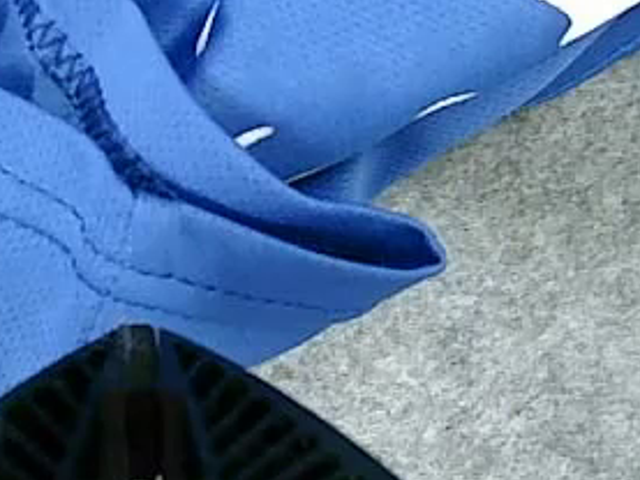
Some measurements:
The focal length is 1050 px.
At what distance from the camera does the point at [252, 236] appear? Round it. 13 centimetres
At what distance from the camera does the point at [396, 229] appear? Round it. 14 centimetres
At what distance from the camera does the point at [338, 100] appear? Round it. 14 centimetres
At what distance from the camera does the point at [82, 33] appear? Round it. 15 centimetres
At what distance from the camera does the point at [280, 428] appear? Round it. 11 centimetres
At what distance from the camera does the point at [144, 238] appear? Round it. 13 centimetres
